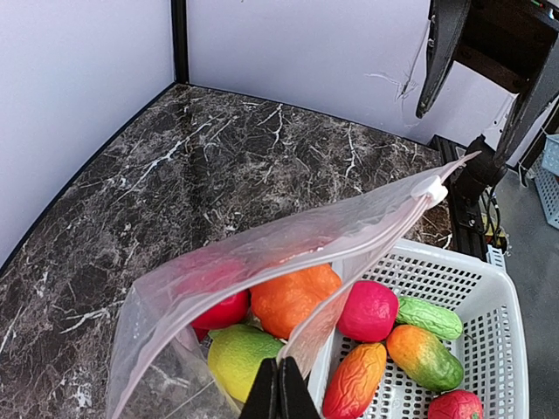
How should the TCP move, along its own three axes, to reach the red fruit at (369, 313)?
4.1 in right, 5.6 in down, 6.8 in forward
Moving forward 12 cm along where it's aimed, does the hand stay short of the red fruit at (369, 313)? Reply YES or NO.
YES
